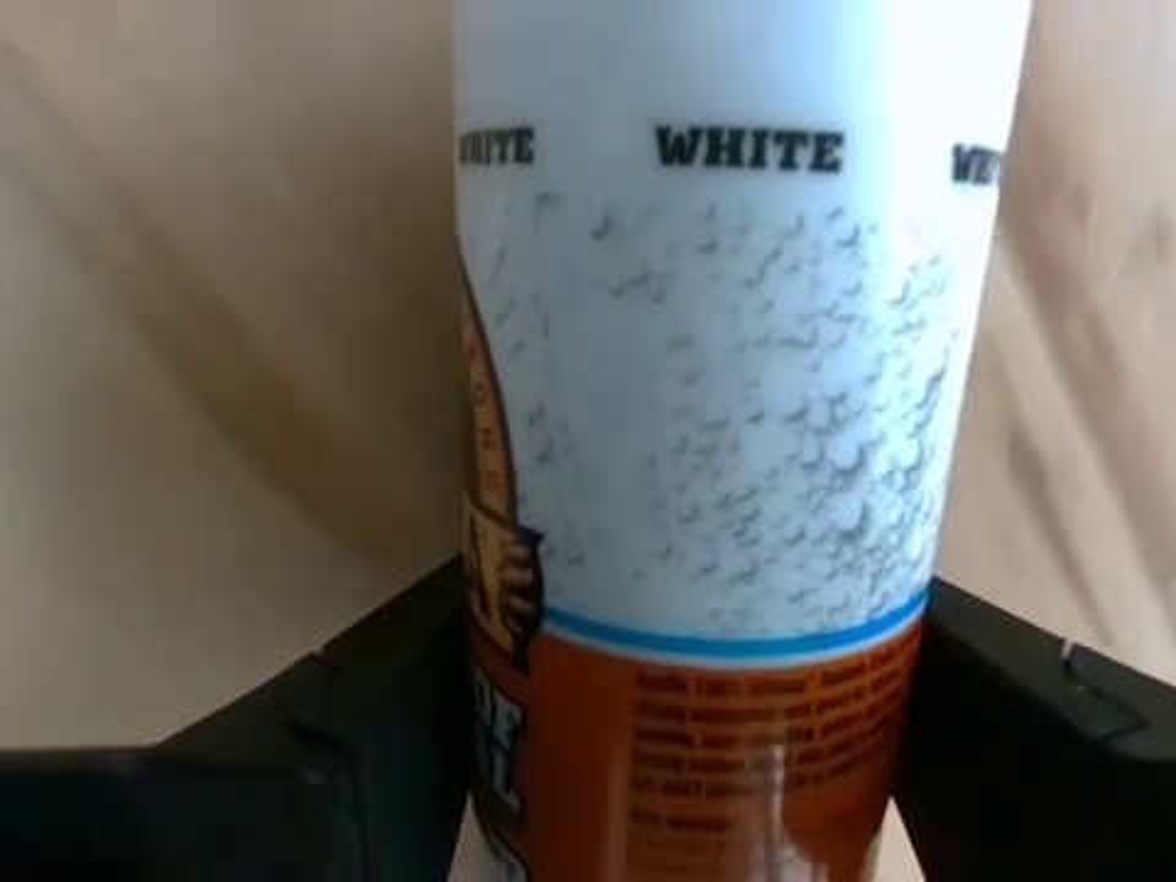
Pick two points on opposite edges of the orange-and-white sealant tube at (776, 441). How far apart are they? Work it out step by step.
Real size ≈ 4.1 cm
Endpoints: (469, 441), (951, 441)
Size in the image = 951 − 469 = 482 px
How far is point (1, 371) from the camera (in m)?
0.08
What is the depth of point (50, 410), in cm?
8.4
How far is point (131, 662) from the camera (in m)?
0.09
